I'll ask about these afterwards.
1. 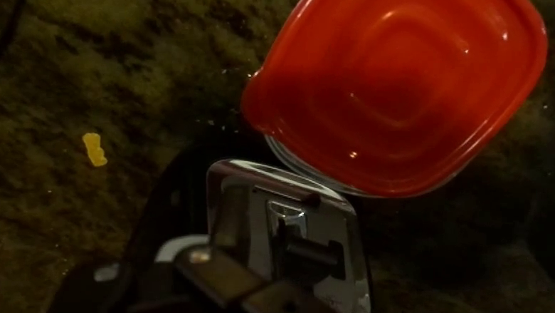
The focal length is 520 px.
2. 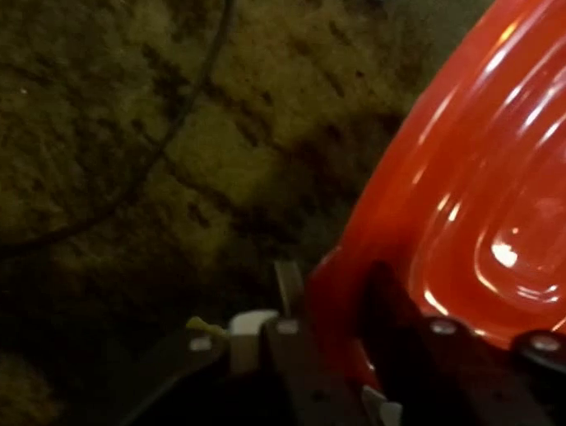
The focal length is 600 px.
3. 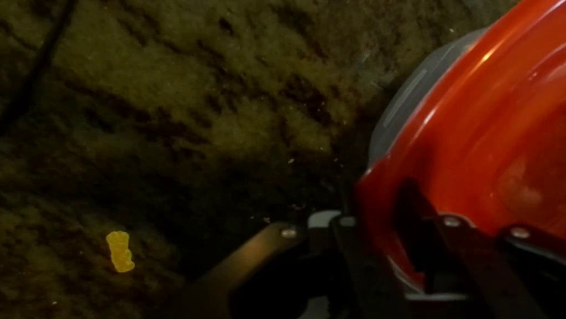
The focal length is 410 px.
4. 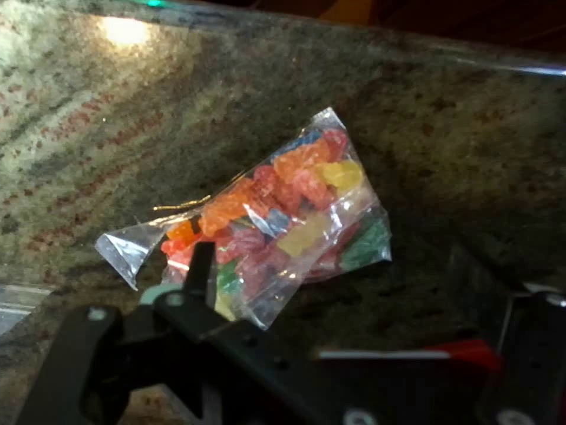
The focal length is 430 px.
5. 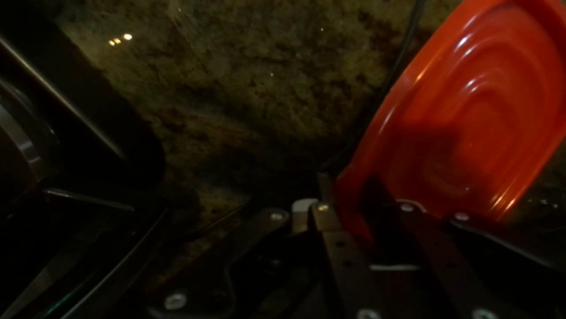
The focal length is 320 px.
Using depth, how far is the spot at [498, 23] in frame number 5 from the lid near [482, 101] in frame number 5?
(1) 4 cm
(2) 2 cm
(1)
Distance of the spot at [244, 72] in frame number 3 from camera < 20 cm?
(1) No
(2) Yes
(1)
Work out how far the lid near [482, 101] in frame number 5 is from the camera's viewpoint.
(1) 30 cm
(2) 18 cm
(2)
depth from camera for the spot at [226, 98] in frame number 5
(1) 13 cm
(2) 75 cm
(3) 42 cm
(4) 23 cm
(4)
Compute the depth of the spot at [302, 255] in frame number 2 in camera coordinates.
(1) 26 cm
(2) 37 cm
(2)
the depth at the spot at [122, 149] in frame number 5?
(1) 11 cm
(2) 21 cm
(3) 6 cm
(2)
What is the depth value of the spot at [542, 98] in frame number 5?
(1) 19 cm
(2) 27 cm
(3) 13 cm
(1)
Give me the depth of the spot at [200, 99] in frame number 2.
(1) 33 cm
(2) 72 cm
(1)
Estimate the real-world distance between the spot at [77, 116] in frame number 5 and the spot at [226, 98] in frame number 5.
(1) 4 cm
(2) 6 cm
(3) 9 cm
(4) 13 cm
(3)
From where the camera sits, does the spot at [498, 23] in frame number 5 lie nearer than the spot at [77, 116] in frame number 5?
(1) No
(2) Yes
(2)
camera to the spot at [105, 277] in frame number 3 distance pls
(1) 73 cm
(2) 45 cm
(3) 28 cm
(3)
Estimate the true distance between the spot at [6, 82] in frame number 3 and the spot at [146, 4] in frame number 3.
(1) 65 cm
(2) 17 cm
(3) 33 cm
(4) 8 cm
(4)
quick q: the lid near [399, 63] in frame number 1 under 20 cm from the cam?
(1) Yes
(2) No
(2)
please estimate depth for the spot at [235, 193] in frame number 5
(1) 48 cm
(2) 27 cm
(2)
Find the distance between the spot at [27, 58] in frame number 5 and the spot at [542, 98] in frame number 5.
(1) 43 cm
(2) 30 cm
(2)
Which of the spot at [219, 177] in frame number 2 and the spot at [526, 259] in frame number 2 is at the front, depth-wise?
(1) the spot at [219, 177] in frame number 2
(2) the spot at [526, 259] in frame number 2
(2)
